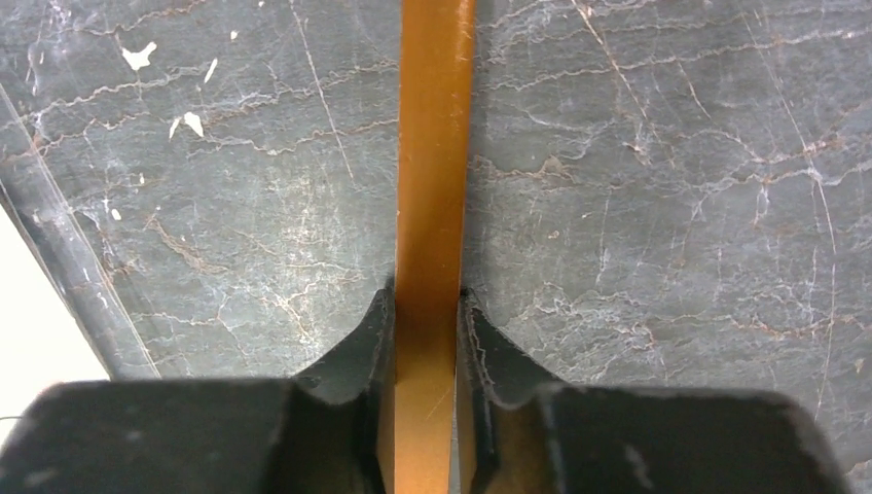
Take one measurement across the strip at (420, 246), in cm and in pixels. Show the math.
Real size ≈ 1.9 cm
Edge pixels: (397, 245), (461, 248)
Size in the image = √((461 − 397)² + (248 − 245)²) = 64 px
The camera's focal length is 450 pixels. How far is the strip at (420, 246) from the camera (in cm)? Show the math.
Depth = focal length × real size ÷ size in the image = 450 × 1.9 ÷ 64 = 13.4 cm
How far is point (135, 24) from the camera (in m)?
0.14
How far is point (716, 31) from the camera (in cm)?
13.4
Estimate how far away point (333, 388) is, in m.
0.07
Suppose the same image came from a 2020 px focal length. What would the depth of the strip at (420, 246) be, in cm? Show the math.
Depth = focal length × real size ÷ size in the image = 2020 × 1.9 ÷ 64 = 60.0 cm
